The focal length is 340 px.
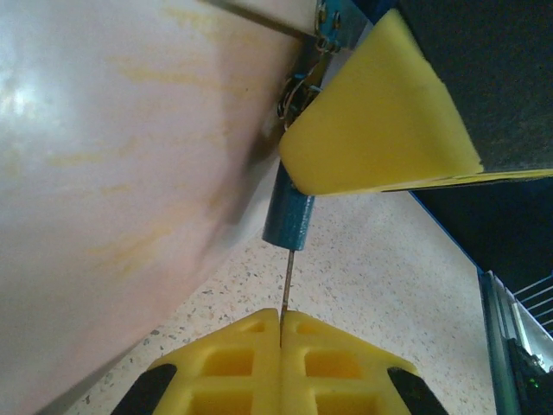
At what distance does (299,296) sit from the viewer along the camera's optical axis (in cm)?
23.9

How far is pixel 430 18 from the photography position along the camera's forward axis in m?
0.063

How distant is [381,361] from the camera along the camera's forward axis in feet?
0.213

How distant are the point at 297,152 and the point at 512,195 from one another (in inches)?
26.72

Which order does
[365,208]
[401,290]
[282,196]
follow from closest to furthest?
[282,196] < [401,290] < [365,208]

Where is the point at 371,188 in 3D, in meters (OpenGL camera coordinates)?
(0.021, 0.004, -0.075)

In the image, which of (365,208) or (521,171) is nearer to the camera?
(521,171)

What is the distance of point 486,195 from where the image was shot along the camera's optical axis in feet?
2.066

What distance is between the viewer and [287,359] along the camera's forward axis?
66mm

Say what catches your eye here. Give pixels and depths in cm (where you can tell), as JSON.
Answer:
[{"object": "padlock", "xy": [289, 216], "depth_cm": 8.9}, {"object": "key", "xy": [288, 277]}, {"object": "tin", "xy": [112, 174]}]

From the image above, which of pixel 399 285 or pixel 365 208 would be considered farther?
pixel 365 208

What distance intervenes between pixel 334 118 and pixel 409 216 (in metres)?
0.508

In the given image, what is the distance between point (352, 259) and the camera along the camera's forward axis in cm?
32.7

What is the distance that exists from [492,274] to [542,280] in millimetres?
77

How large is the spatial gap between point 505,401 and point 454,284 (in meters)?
0.156

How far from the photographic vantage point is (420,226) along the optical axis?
54.1cm

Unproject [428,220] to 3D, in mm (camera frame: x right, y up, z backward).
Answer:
(271, -23, -599)

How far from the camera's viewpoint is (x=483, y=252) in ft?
2.147
